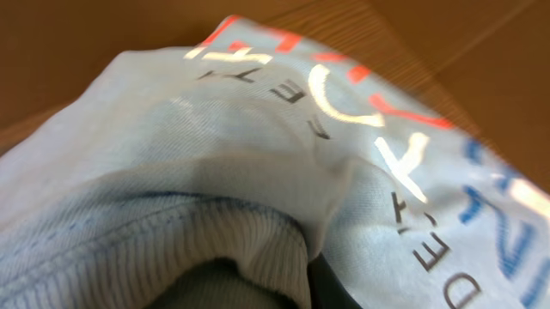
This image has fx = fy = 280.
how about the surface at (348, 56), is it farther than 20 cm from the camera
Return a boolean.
True
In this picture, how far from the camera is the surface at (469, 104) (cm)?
Approximately 33.4 cm.
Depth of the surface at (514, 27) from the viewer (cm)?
Approximately 26.2 cm.
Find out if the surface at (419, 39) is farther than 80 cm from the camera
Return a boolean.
False
